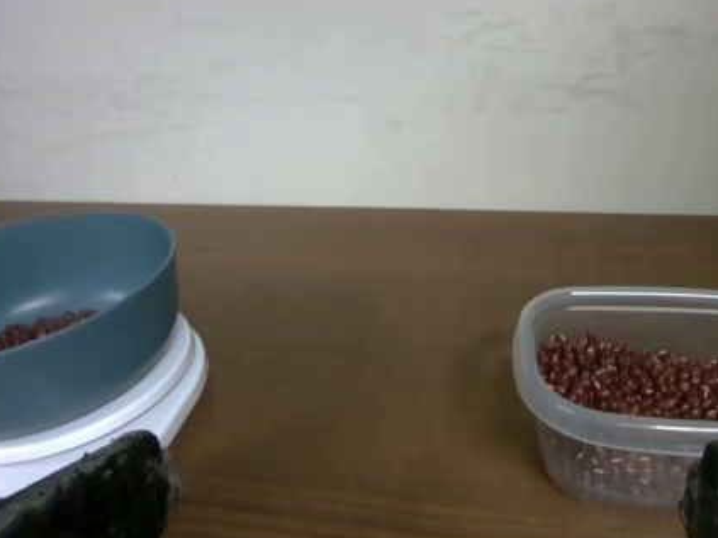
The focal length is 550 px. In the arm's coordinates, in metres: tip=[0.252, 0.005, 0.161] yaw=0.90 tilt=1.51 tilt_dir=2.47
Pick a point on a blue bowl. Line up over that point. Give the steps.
Blue bowl: pixel (29, 270)
Spot straight below the gripper: below the picture
Offset right in the picture ~ -0.277 m
Offset up in the picture ~ 0.251 m
Picture right, in the arm's axes = (cos(yaw), sin(yaw)) = (cos(0.90), sin(0.90)) = (0.622, 0.783)
Picture up, in the arm's axes = (-sin(yaw), cos(yaw)) = (-0.783, 0.622)
Move = offset right * picture right + offset up * picture up = -0.277 * (0.622, 0.783) + 0.251 * (-0.783, 0.622) = (-0.369, -0.061) m
New position = tip + move = (0.252, 0.005) + (-0.369, -0.061) = (-0.117, -0.056) m
Length of the move = sqrt((-0.369)**2 + (-0.061)**2) = 0.374 m
Lined up to begin with (within 0.02 m)? 0.374 >= 0.02, so no
